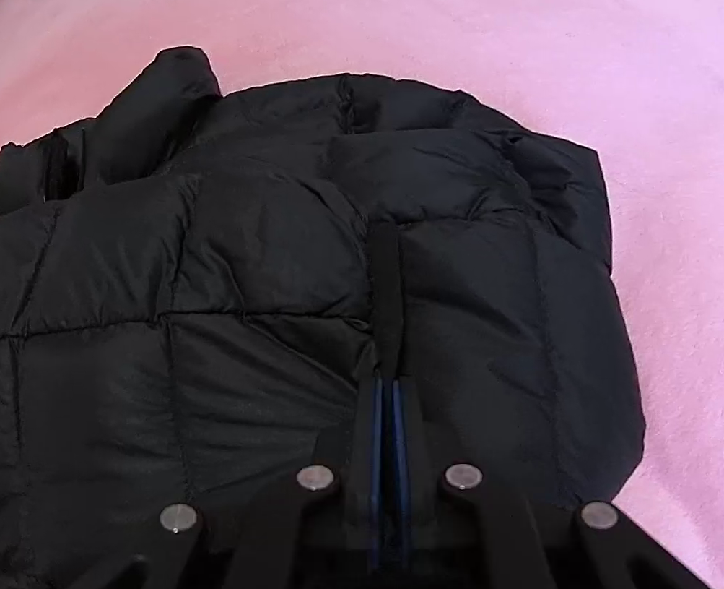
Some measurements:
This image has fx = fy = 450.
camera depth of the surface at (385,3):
34.3 cm
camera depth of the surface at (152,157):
23.3 cm
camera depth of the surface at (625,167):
23.4 cm
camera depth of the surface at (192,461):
14.2 cm
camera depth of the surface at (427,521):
7.2 cm
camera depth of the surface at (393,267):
15.3 cm
